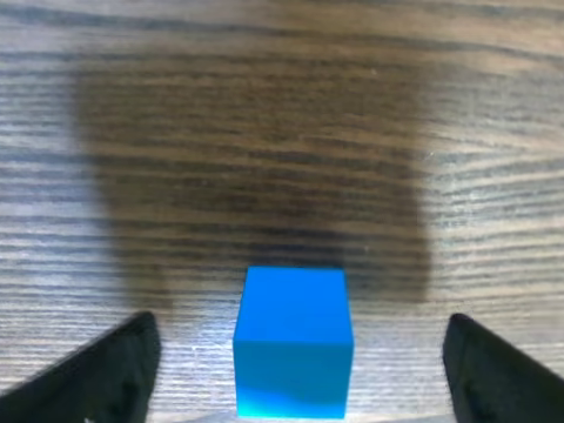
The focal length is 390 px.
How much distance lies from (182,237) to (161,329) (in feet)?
0.11

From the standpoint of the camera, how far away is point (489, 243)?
9.7 cm

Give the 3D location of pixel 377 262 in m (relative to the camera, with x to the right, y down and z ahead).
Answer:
(0.025, 0.014, 0.101)

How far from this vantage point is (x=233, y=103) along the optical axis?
0.08 meters

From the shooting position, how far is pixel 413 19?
0.08 meters

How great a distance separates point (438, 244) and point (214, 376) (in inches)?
3.12

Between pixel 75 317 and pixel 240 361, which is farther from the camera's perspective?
pixel 75 317

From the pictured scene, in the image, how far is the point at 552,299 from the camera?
10.4 centimetres

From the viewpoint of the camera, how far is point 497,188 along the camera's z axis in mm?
90

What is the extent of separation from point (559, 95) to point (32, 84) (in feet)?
0.37

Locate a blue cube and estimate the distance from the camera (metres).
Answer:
(293, 341), 0.080 metres

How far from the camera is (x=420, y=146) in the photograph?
0.285 feet

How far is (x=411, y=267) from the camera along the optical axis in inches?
3.98

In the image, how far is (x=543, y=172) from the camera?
88 mm

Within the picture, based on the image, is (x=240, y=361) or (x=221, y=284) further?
(x=221, y=284)

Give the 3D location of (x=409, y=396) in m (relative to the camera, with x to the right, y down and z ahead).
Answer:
(0.042, 0.061, 0.123)

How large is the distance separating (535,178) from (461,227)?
2.1 cm
